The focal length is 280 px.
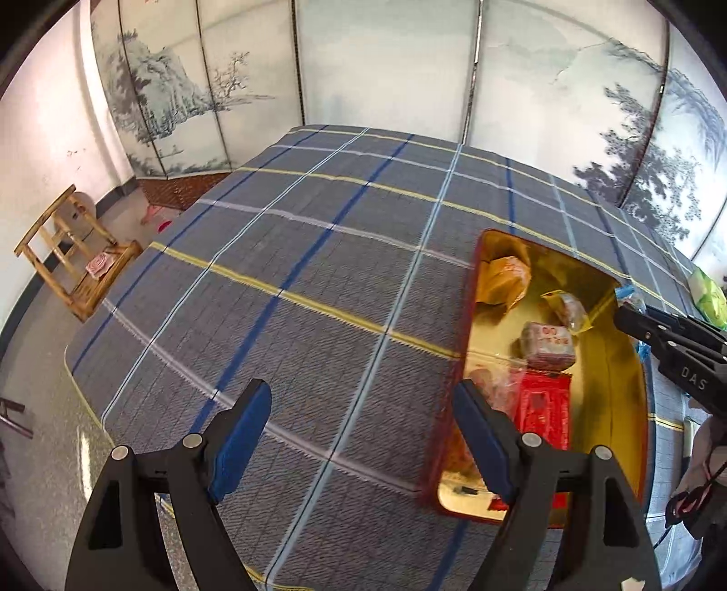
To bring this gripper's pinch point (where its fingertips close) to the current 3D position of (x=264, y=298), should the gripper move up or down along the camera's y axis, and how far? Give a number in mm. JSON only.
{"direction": "up", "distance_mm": 44}

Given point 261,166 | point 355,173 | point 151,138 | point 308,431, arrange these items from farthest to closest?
1. point 151,138
2. point 261,166
3. point 355,173
4. point 308,431

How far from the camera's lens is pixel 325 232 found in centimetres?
30.7

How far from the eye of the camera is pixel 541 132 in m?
0.497

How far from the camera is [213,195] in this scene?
0.378 meters

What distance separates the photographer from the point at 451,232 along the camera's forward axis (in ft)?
1.007

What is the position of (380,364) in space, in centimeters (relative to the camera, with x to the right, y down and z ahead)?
(1.4, 4.3, 21.2)

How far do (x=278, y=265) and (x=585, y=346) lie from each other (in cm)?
32.7

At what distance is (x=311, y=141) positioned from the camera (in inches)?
19.51

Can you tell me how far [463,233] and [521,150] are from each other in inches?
20.40

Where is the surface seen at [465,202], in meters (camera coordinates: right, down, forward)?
(0.143, -0.147, 0.349)

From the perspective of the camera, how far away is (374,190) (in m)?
0.363

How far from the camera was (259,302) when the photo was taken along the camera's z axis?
0.248m

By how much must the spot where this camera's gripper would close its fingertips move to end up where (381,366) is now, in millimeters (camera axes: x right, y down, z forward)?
(15, 10, 81)

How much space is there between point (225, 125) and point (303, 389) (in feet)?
3.947

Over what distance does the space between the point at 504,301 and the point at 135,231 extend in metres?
2.190

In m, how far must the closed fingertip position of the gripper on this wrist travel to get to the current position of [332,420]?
0.074

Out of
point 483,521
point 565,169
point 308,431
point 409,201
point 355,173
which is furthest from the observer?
point 565,169

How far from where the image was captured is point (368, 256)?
28.2 cm

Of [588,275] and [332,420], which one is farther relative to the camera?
[588,275]

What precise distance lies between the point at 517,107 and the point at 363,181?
0.508 m

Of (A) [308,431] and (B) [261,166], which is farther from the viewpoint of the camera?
(B) [261,166]

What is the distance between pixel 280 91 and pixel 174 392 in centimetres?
91.8

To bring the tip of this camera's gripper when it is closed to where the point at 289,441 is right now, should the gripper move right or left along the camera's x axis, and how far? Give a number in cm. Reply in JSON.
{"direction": "left", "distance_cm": 5.0}

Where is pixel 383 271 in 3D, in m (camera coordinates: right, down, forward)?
(0.021, -0.036, 0.270)

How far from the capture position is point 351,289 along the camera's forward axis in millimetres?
256

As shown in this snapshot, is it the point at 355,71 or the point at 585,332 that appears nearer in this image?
the point at 585,332
